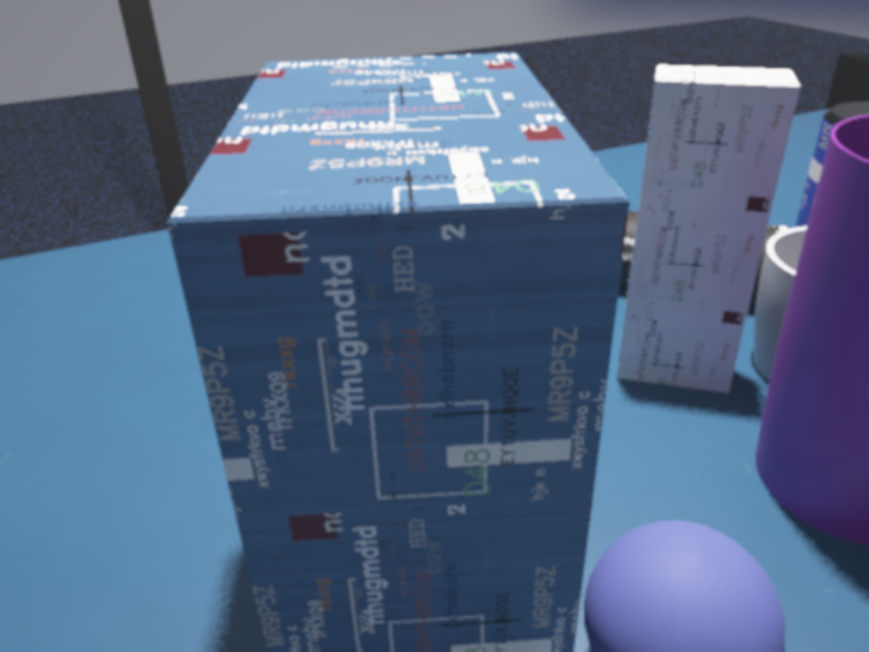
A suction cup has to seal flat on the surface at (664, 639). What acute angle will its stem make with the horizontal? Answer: 39 degrees
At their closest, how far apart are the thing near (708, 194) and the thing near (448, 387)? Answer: 10.7 cm
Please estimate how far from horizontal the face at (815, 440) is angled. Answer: 88 degrees
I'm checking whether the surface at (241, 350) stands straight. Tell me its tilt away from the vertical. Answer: 0 degrees
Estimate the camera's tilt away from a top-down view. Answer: 58 degrees
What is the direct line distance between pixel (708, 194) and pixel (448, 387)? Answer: 25.3 cm
